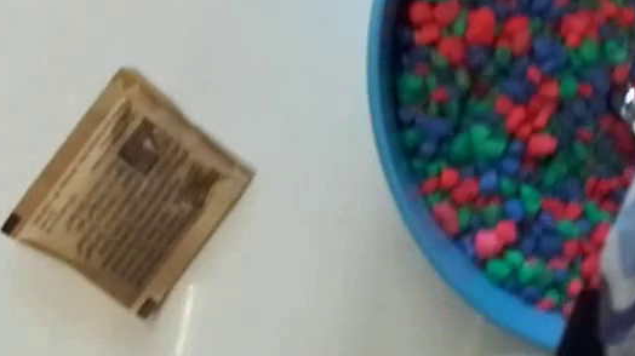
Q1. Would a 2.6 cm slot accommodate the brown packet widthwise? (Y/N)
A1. N.

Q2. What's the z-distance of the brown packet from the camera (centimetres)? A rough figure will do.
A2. 27 cm.

